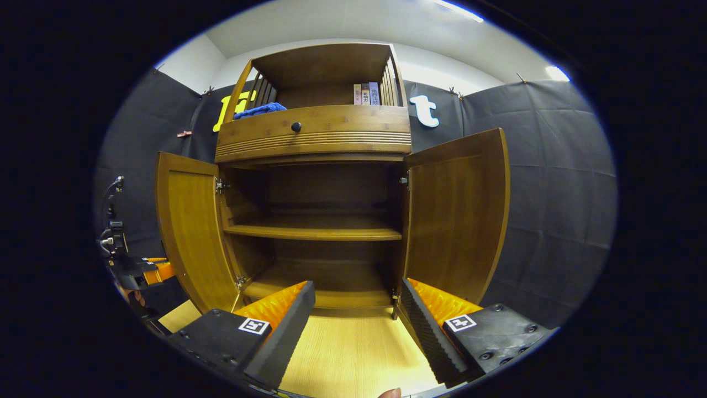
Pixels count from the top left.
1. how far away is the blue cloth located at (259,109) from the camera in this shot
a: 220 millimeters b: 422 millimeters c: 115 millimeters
b
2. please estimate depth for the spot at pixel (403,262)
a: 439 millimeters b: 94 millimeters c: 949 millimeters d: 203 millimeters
a
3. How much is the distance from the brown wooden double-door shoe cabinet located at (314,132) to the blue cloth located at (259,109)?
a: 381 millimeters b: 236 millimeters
b
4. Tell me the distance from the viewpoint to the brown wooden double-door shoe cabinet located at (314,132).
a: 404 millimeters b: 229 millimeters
a
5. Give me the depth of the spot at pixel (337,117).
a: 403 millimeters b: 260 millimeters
a
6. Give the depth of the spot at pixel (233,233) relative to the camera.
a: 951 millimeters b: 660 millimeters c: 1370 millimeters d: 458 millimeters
d
